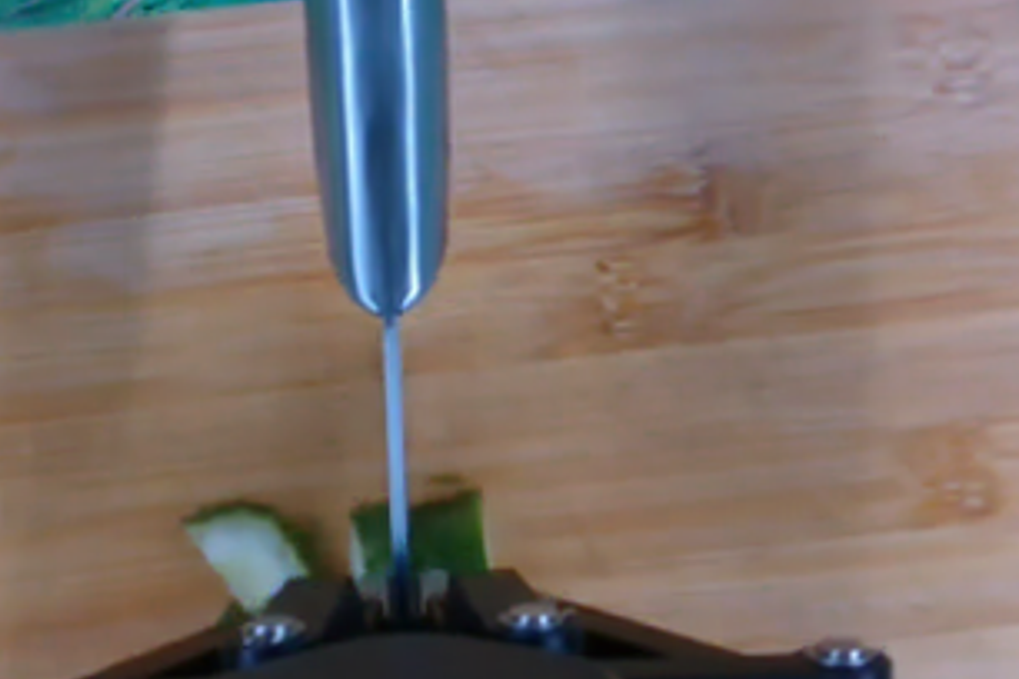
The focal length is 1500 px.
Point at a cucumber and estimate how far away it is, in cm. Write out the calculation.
Location: (244, 537)
Edge pixels: (213, 571), (284, 521)
Size in pixels = sqrt((284 - 213)^2 + (571 - 521)^2) = 87 px
True size: about 1.7 cm
Distance = focal length * true size / size in pixels = 1500 * 1.7 / 87 = 29.3 cm
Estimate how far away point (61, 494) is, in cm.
30.5
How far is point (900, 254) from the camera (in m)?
0.309
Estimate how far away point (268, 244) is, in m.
0.309
